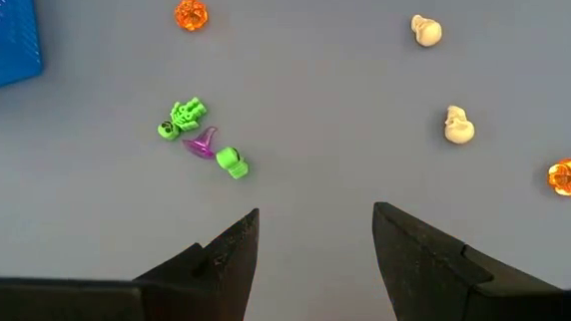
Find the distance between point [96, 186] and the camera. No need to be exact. 217 mm
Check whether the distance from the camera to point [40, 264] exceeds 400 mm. No
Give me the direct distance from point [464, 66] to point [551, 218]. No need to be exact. 109 mm
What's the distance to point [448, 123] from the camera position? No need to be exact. 205 mm
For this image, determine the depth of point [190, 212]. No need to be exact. 210 mm
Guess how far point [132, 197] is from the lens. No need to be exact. 214 mm
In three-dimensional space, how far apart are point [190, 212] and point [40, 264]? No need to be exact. 107 mm
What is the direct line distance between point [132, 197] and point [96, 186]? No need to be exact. 28 mm
